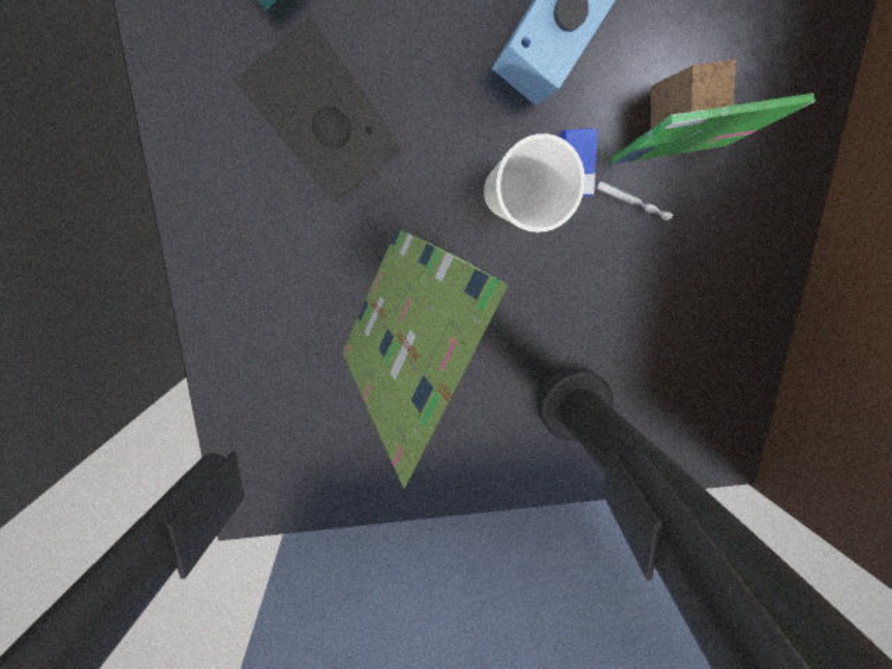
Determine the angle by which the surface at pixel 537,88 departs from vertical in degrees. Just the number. 0
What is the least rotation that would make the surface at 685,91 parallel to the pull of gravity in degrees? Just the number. 1
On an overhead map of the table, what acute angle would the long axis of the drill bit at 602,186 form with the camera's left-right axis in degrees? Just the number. 21
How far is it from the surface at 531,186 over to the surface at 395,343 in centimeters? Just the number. 22.2
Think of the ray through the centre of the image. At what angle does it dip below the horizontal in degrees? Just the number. 72
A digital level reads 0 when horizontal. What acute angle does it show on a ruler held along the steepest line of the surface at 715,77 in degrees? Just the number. 0
